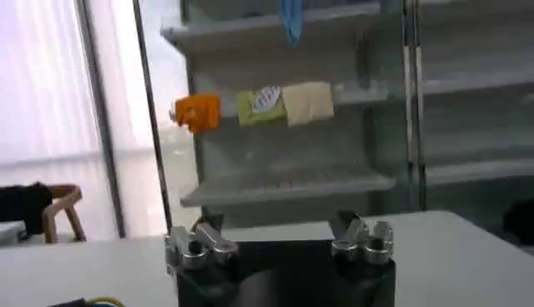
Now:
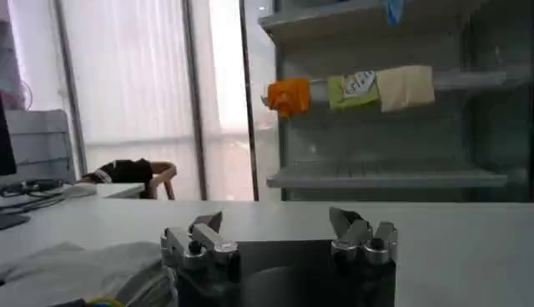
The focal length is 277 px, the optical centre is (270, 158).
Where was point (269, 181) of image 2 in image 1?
[183, 201]
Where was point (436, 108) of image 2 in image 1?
[339, 118]
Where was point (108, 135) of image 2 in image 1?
out of view
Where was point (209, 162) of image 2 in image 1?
[122, 180]
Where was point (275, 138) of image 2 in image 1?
[191, 153]
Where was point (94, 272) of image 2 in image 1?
out of view
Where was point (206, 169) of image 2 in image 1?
[120, 188]
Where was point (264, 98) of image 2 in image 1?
[172, 114]
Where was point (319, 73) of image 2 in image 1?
[233, 86]
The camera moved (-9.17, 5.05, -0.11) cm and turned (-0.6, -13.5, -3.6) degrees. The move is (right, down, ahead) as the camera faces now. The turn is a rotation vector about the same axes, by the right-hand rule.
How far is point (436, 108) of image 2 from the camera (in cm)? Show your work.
Same point in image 1: (339, 118)
Lens distortion: small
With the camera's turn undone = (339, 118) rotated by (0.6, 13.5, 3.6) degrees = (417, 118)
Parallax in x = 417 − 436 = -19 px
Pixels from centre = 417 − 270 = 147 px
Depth = (focal length × move right − pixels from centre × move ahead) ÷ parallax = (277 × (-9.17) − 147 × (-0.11)) ÷ (-19) = (-2540.09 − (-16.17)) ÷ (-19) = -2523.92 ÷ (-19) = 132.8 cm
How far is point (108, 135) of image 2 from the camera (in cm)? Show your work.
Same point in image 1: out of view, so can't triangulate
Estimated depth ≈ 229.8 cm
